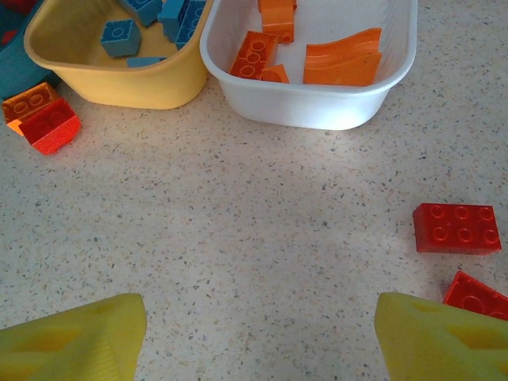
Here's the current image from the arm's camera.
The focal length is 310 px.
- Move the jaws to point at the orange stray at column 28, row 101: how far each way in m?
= 0.230 to the left, then 0.018 up
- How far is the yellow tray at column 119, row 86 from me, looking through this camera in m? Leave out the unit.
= 0.265
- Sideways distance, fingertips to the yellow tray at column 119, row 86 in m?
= 0.119 to the left
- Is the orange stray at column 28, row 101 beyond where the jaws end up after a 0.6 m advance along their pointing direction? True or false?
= False
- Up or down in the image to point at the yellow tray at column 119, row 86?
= up
